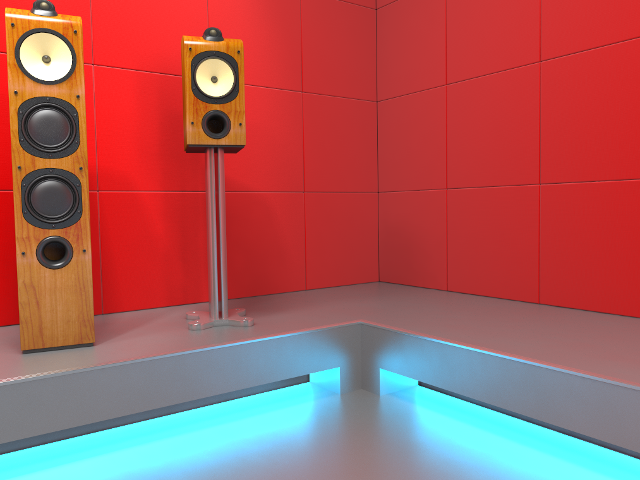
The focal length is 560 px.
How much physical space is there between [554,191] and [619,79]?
47cm

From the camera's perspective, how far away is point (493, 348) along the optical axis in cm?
163

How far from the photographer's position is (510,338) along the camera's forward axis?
1744 millimetres

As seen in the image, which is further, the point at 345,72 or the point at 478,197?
the point at 345,72

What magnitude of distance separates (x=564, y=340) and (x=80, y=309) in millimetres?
1482

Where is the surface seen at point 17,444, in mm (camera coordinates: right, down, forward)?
(-853, 576, 1580)

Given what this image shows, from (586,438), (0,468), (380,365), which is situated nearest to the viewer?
(0,468)

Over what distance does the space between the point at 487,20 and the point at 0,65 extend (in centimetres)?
198

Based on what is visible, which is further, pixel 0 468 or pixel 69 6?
pixel 69 6

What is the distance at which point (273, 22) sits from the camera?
2.70 m

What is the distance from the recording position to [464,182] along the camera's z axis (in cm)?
263

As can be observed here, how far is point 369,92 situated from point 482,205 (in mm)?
949

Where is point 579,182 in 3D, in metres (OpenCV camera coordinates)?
(1.01, -0.23, 2.18)

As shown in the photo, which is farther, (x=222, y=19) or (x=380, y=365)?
(x=222, y=19)

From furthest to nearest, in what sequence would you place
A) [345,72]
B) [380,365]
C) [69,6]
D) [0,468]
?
1. [345,72]
2. [69,6]
3. [380,365]
4. [0,468]

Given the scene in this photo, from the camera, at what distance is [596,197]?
213cm

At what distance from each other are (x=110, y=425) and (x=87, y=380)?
1.02 ft

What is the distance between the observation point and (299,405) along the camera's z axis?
1896 millimetres

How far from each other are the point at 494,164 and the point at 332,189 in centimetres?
84

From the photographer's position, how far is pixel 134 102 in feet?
7.62

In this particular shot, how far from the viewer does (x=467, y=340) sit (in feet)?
5.70

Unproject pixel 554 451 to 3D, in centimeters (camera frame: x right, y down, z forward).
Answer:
(63, 57, 151)

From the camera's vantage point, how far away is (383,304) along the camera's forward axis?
240cm
